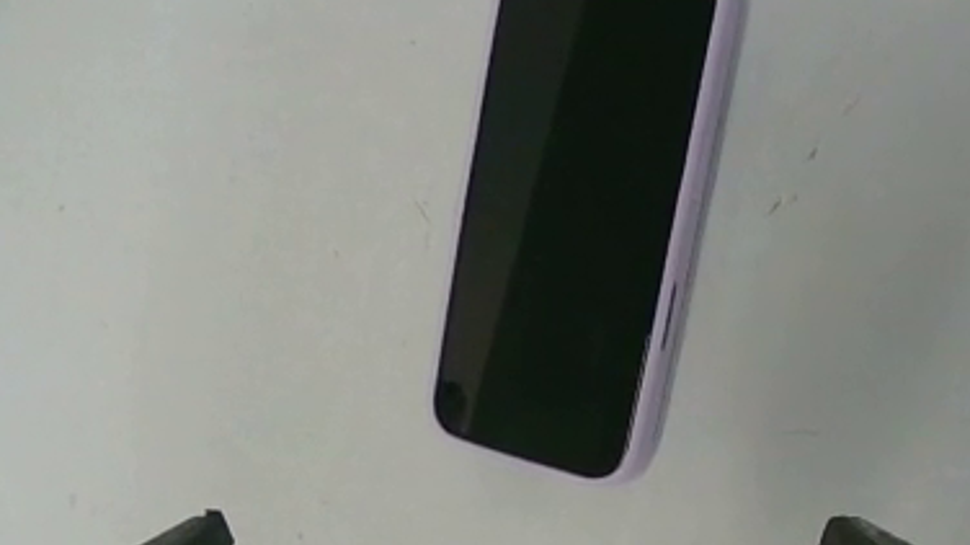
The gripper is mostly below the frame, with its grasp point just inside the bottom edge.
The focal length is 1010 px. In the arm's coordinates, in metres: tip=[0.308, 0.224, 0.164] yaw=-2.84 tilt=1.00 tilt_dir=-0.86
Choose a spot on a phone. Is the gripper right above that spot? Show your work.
Phone: at (604, 94)
Where the gripper would land: (806, 479)
Offset right in the image: about -0.052 m
Offset up in the image: about 0.108 m
Image right, in the arm's axes = (cos(yaw), sin(yaw)) = (cos(-2.84), sin(-2.84)) = (-0.955, -0.297)
Image up, in the arm's axes = (-sin(yaw), cos(yaw)) = (0.297, -0.955)
Move = offset right * image right + offset up * image up = -0.052 * (-0.955, -0.297) + 0.108 * (0.297, -0.955) = (0.082, -0.088) m
New position = tip + move = (0.308, 0.224) + (0.082, -0.088) = (0.390, 0.136) m
Distance to move = sqrt(0.082^2 + (-0.088)^2) = 0.120 m
Lined up (within 0.02 m)? 0.120 >= 0.02, so no
